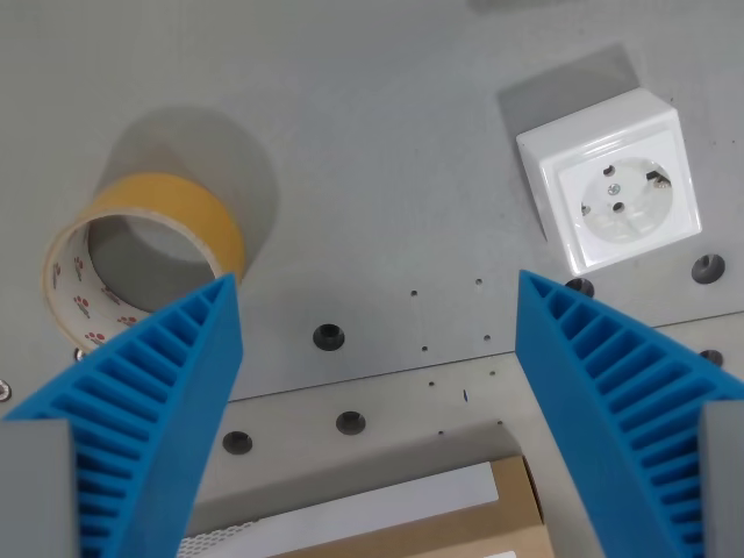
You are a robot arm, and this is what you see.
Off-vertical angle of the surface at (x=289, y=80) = 90 degrees
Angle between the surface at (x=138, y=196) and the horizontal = 89 degrees
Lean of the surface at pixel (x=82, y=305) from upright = 2 degrees
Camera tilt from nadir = 26 degrees
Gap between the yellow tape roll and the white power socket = 14.5 cm
